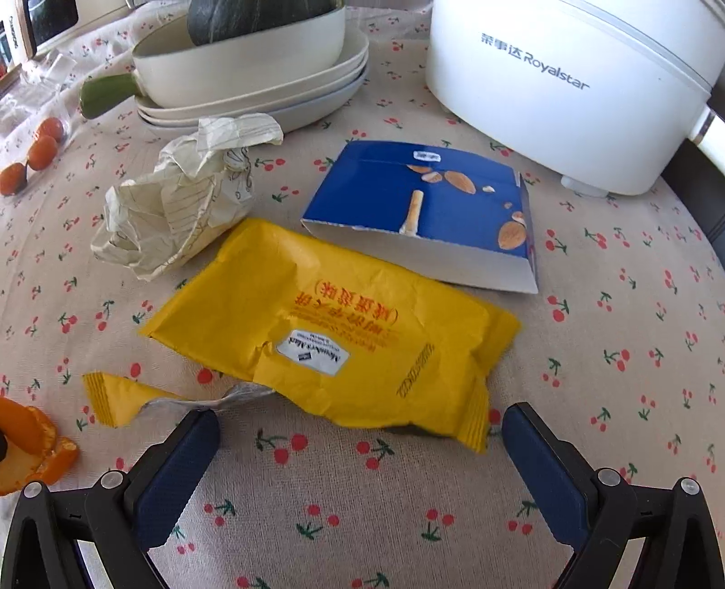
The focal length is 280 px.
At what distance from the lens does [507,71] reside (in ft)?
0.437

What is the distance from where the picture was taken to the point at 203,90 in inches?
5.28

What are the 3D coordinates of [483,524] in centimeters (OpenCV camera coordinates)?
(4.1, 7.5, 8.6)

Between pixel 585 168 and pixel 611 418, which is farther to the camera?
pixel 585 168

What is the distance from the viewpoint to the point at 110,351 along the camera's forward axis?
0.115 m

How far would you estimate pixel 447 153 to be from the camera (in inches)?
5.65

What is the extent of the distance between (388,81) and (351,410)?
10.19 inches

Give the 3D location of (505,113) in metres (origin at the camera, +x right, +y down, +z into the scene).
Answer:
(0.085, -0.113, 0.156)

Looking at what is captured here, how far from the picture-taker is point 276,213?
0.493 ft

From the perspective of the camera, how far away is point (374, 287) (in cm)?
11.2

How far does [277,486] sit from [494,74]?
0.224 meters

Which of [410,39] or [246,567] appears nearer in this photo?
[246,567]

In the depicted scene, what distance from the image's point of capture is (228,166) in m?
0.115

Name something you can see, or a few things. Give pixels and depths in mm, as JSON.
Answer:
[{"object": "yellow wrapper", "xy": [335, 326], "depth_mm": 107}]

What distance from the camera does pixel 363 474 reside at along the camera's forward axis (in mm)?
96

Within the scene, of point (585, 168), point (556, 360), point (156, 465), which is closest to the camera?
point (156, 465)

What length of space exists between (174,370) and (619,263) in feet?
0.774

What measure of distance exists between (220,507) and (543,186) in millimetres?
235
